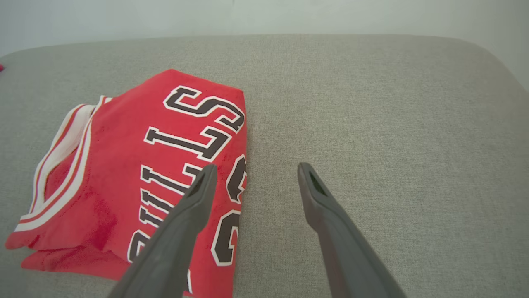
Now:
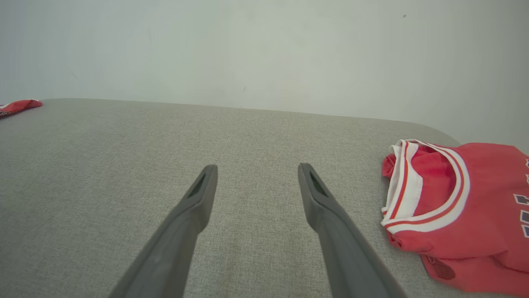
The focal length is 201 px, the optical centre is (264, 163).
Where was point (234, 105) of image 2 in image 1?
[223, 26]
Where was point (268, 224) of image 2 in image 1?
[268, 218]
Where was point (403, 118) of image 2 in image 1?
[443, 26]
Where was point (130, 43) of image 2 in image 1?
out of view
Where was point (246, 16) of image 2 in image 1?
out of view
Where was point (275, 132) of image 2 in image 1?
[273, 79]
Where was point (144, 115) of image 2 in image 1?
[114, 69]
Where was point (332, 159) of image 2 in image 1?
[345, 120]
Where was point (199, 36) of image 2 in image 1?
out of view
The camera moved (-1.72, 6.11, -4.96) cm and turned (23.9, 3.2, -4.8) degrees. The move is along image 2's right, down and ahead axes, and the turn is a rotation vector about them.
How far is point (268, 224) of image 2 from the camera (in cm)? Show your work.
Same point in image 1: (268, 218)
Lens distortion: small
With the camera's turn undone = (268, 218) rotated by (-23.9, -3.2, 4.8) degrees = (246, 327)
Parallax in y = 327 - 224 = 103 px
Pixels from centre = 327 - 163 = 164 px
Depth = (focal length × move down - pixels from centre × move ahead) / parallax = (201 × 6.11 - 164 × (-4.96)) / 103 = (1228.11 - (-813.44)) / 103 = 2041.55 / 103 = 19.8 cm
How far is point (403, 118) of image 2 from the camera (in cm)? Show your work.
Same point in image 1: (443, 26)
Lens distortion: too large to triangulate
Depth by eye ≈ 57.8 cm
